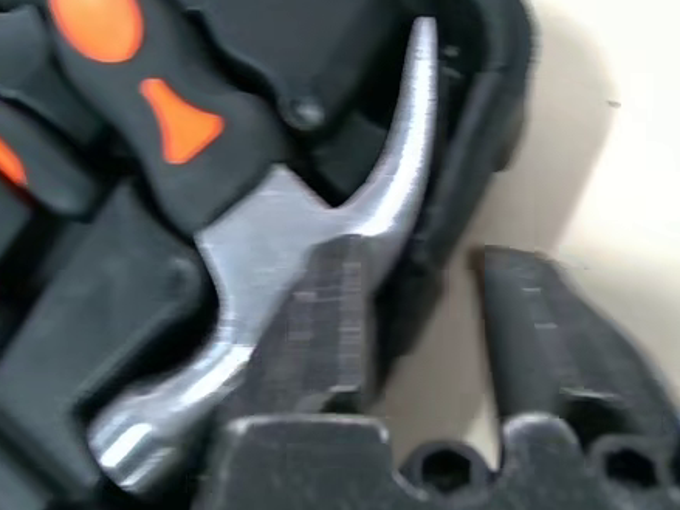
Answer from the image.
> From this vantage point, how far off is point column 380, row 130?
The camera sees point column 380, row 130 at a depth of 109 millimeters.
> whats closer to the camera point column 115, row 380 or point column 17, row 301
For point column 115, row 380 versus point column 17, row 301, closer to the camera is point column 115, row 380.
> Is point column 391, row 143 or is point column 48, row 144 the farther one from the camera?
For point column 391, row 143 versus point column 48, row 144, the deeper object is point column 48, row 144.
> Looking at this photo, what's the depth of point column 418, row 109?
Relative to the camera, point column 418, row 109 sits at a depth of 101 millimeters.
